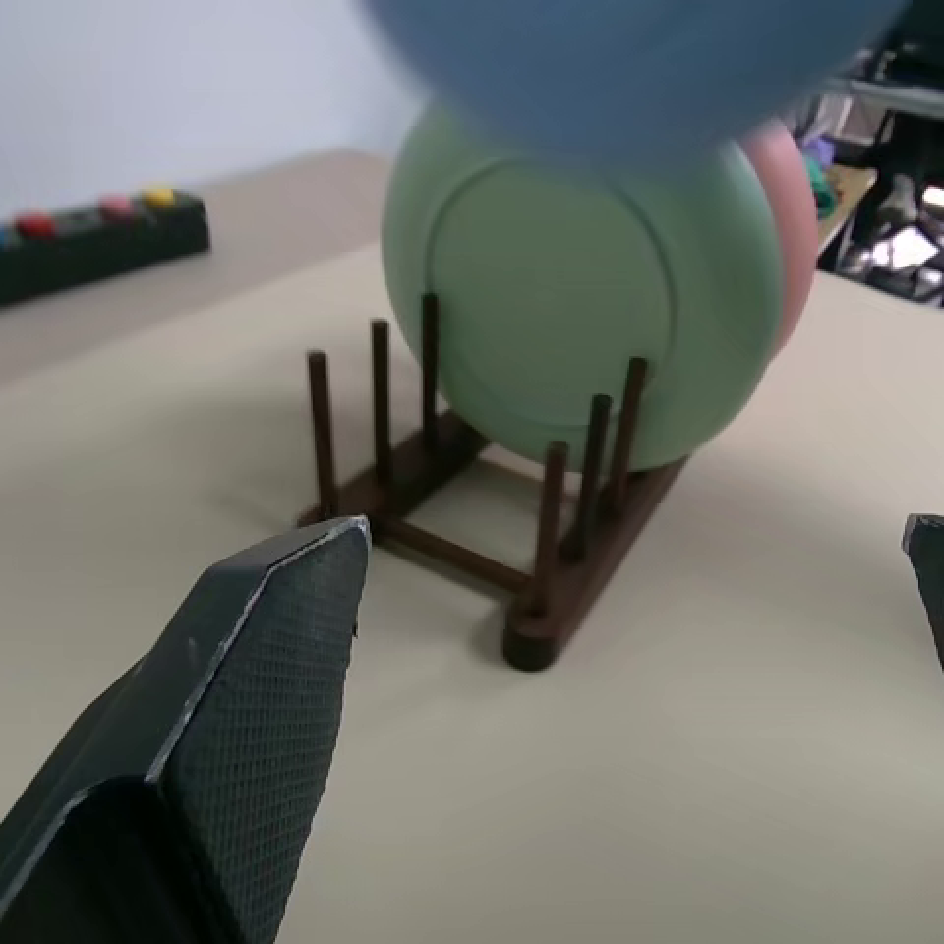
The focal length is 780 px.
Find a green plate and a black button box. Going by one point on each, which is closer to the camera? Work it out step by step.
Green plate: pixel (575, 288), depth: about 32.7 cm
Black button box: pixel (73, 240), depth: about 51.3 cm
Compare the depths: 32.7 < 51.3
Closer: green plate
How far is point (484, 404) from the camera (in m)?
0.378
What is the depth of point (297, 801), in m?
0.077
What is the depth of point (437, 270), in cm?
35.1
